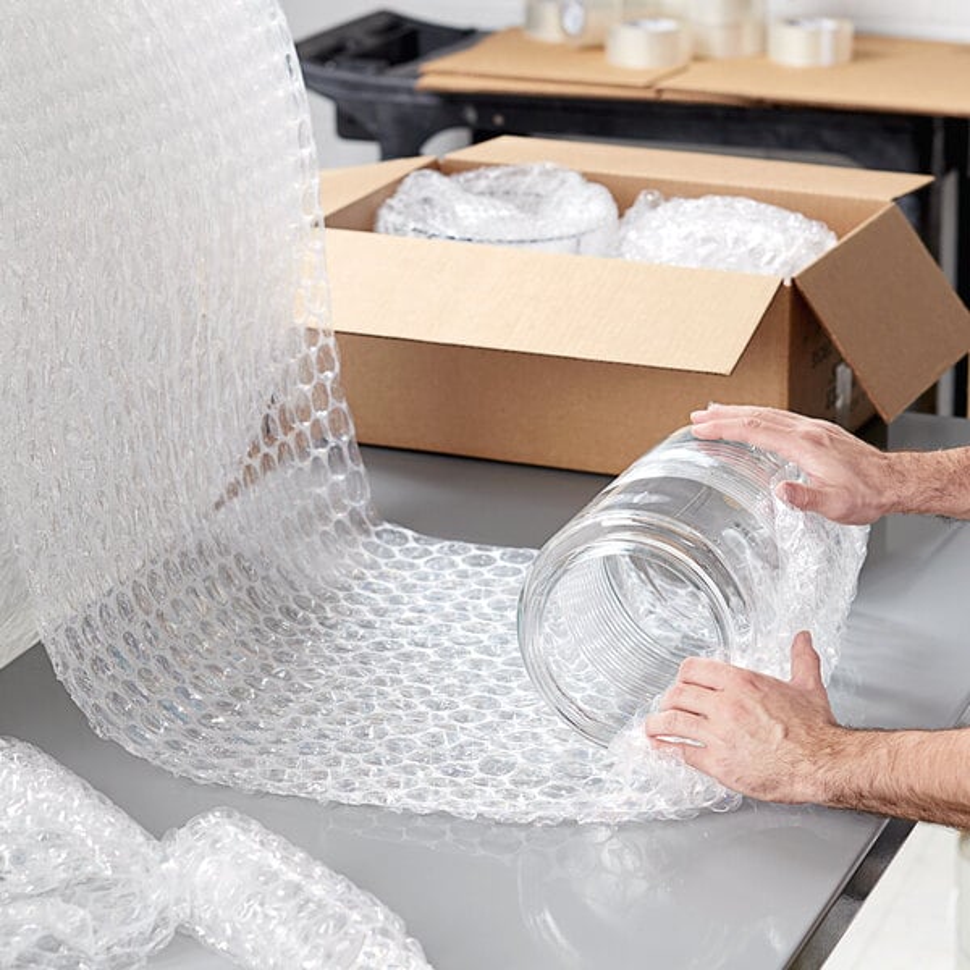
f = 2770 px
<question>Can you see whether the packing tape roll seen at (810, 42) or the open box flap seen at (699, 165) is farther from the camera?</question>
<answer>the packing tape roll</answer>
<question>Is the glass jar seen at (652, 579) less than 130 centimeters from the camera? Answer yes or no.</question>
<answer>no</answer>
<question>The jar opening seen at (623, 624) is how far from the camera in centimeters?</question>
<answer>201 centimeters</answer>
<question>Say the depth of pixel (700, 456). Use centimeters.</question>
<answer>198 centimeters</answer>
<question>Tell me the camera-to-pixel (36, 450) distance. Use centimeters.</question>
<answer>193 centimeters</answer>
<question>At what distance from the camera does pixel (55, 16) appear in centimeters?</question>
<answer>192 centimeters</answer>
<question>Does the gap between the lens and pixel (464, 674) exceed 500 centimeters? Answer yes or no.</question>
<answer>no</answer>
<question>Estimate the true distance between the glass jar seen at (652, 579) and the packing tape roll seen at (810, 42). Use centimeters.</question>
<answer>152 centimeters</answer>
